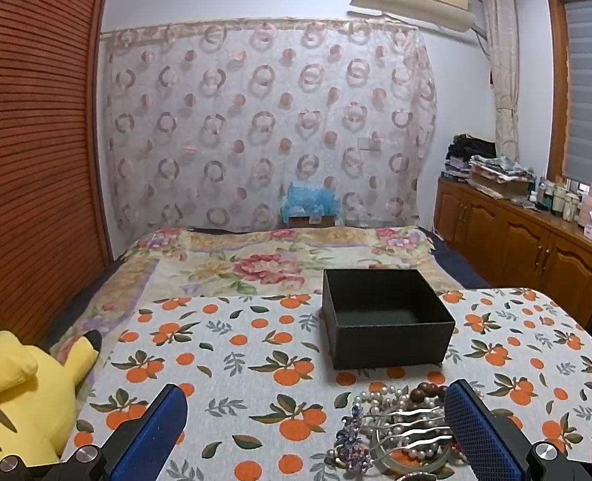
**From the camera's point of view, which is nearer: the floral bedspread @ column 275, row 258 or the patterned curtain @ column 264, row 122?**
The floral bedspread

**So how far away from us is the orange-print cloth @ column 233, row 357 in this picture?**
0.33 m

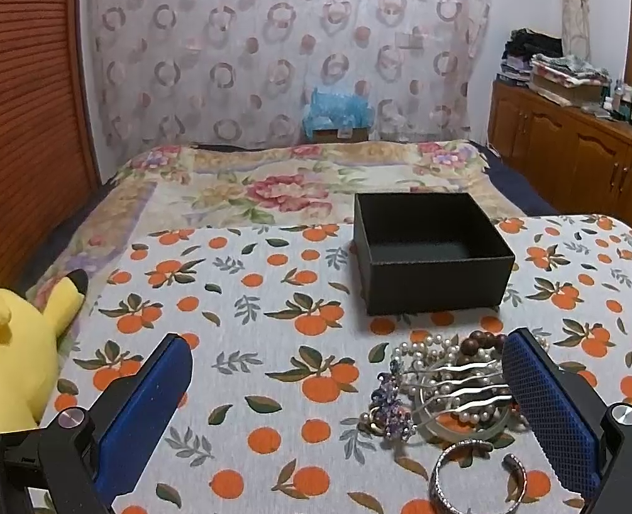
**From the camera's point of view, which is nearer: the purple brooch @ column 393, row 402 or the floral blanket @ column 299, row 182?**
The purple brooch

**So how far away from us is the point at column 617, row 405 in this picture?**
0.06 m

